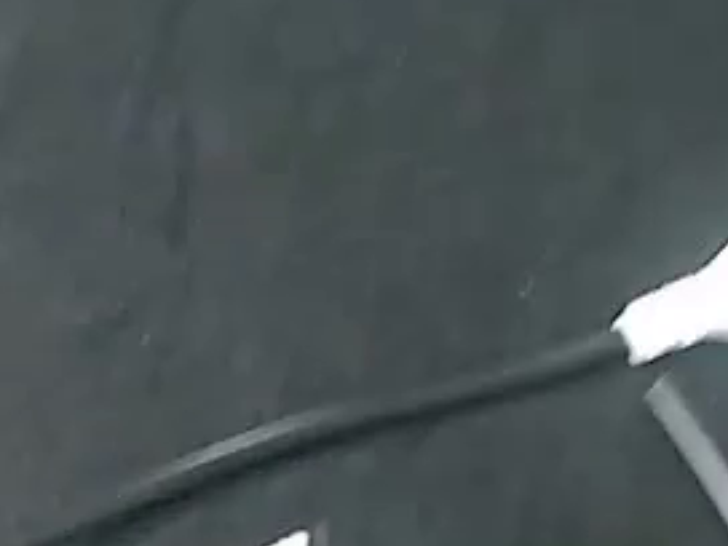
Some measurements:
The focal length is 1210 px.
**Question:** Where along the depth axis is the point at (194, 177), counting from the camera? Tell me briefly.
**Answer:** Its depth is about 23.2 centimeters.

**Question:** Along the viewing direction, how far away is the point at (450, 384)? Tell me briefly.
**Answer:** It's roughly 21.6 centimeters from the lens.

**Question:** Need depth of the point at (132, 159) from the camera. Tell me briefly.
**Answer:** 23.3 centimeters, roughly.

